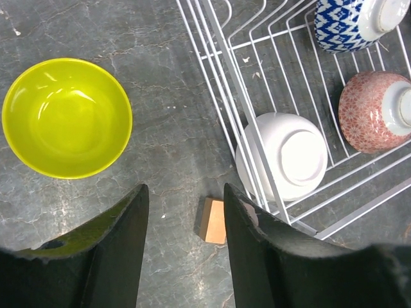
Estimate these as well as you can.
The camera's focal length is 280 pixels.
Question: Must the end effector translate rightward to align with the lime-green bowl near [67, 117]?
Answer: no

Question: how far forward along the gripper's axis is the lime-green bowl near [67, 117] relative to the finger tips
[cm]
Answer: About 13.9 centimeters, forward only.

